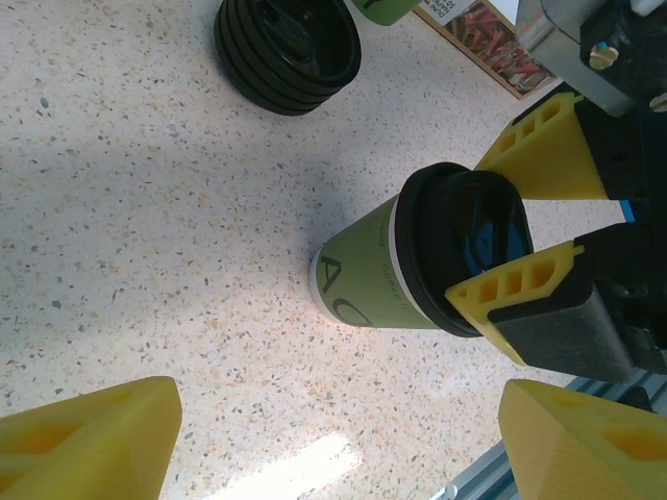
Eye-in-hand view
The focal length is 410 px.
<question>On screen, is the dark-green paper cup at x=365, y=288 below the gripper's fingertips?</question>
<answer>no</answer>
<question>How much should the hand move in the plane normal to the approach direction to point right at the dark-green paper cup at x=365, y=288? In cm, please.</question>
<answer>right: 1.3 centimeters and down: 4.2 centimeters</answer>
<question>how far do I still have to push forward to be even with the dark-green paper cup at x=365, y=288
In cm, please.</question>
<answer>11.3 centimeters</answer>
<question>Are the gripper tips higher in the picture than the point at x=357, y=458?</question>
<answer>yes</answer>
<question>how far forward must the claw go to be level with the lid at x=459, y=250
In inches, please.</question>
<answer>3.5 inches</answer>
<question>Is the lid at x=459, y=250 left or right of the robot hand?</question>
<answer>right</answer>
